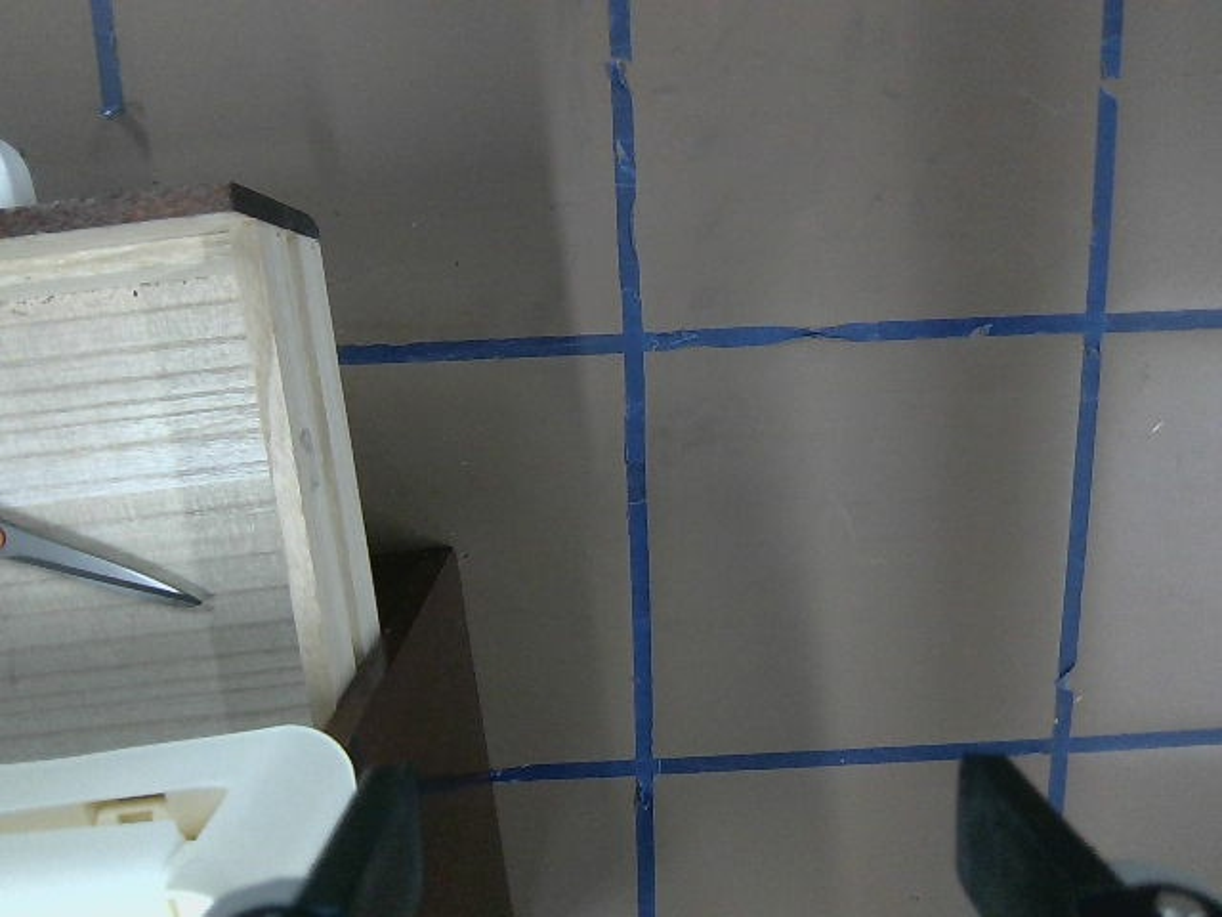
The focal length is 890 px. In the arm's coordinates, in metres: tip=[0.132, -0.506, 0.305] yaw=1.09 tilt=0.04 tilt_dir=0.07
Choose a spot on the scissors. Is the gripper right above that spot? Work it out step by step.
Scissors: pixel (23, 545)
Spot straight below the gripper: (625, 481)
Offset right in the image ≈ -0.237 m
Offset up in the image ≈ 0.003 m
Image right, in the arm's axes = (cos(yaw), sin(yaw)) = (cos(1.09), sin(1.09)) = (0.462, 0.887)
Image up, in the arm's axes = (-sin(yaw), cos(yaw)) = (-0.887, 0.462)
Move = offset right × image right + offset up × image up = -0.237 × (0.462, 0.887) + 0.003 × (-0.887, 0.462) = (-0.112, -0.209) m
Goal = tip + move = (0.132, -0.506) + (-0.112, -0.209) = (0.020, -0.715) m
Distance to move = √((-0.112)² + (-0.209)²) = 0.237 m
Lined up (within 0.02 m)? 0.237 ≥ 0.02, so no
